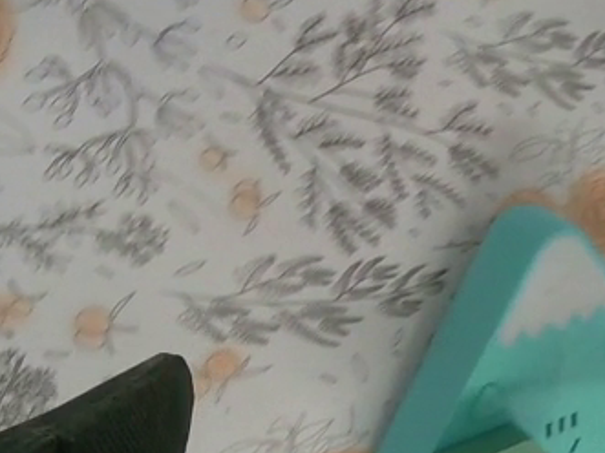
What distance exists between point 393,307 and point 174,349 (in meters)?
0.087

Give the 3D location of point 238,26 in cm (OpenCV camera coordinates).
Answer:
(-2.1, -6.9, 26.1)

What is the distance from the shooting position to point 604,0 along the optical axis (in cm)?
30.1

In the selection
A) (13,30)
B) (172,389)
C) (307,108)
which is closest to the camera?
(172,389)

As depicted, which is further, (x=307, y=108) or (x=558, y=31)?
(x=558, y=31)

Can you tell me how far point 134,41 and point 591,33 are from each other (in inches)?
7.35

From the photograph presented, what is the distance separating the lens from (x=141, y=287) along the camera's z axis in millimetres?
262

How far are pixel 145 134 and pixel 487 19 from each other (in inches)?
5.53

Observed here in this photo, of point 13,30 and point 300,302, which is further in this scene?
point 300,302

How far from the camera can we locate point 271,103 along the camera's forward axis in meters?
0.267

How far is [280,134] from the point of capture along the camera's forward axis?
0.269m

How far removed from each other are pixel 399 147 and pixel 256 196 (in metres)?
0.060

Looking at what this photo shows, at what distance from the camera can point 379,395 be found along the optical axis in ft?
0.956

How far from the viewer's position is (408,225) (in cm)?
28.7

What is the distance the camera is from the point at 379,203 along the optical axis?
0.283 metres

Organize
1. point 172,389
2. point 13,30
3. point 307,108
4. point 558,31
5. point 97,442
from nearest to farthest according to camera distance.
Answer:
point 97,442 → point 172,389 → point 13,30 → point 307,108 → point 558,31

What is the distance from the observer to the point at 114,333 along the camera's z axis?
0.260m

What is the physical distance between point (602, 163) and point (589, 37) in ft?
0.180

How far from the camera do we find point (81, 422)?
0.108 metres

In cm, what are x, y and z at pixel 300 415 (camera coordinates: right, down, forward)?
(-0.1, 7.5, 28.3)

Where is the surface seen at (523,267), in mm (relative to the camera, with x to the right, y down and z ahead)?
(80, 15, 252)

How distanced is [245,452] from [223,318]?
5.4 centimetres

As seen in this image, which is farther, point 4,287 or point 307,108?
point 307,108
